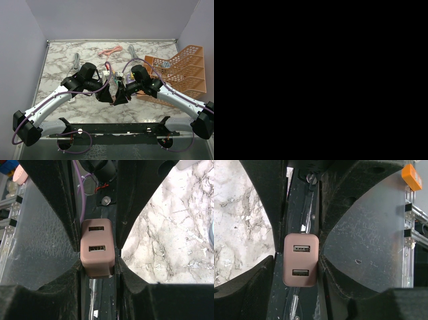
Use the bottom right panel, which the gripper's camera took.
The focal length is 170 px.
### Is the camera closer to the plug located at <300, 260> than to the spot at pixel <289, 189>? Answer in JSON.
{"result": true}

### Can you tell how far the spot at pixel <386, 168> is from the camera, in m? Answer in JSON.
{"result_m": 0.08}

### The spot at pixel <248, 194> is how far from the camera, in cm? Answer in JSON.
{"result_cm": 34}

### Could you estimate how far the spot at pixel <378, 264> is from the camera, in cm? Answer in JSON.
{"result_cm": 59}

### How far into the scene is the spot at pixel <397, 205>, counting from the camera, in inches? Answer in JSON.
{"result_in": 28}

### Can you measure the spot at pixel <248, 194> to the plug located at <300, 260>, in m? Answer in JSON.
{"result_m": 0.27}

